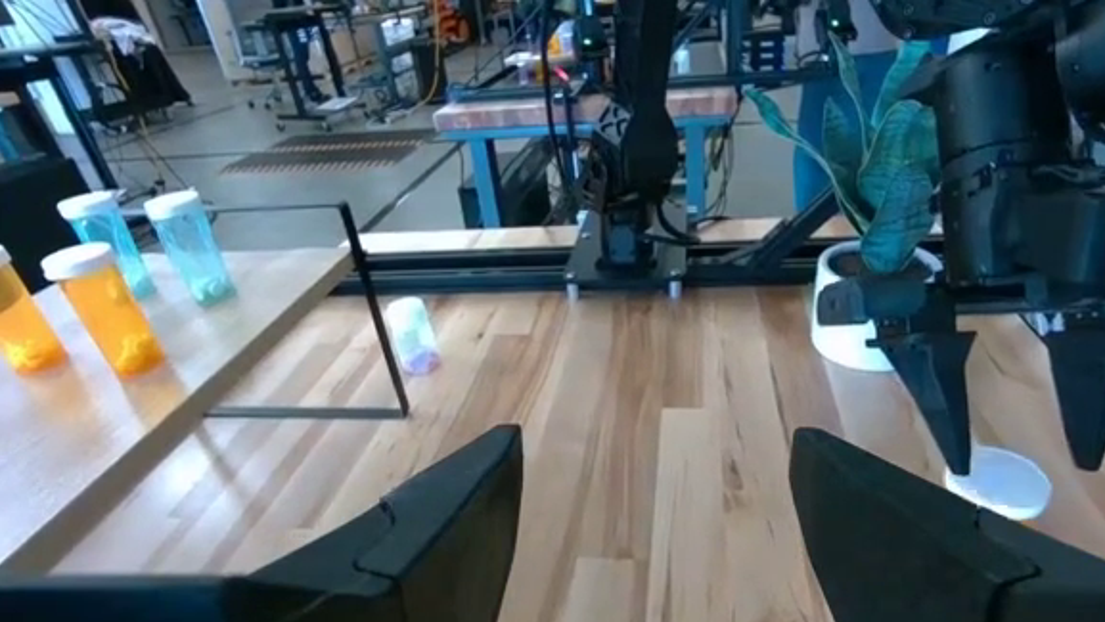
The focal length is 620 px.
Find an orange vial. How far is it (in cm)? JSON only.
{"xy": [79, 266], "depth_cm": 28.8}
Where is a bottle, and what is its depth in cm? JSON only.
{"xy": [173, 209], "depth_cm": 35.0}
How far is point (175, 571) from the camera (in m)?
0.392
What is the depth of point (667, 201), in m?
0.664
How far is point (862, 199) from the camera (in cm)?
47.1
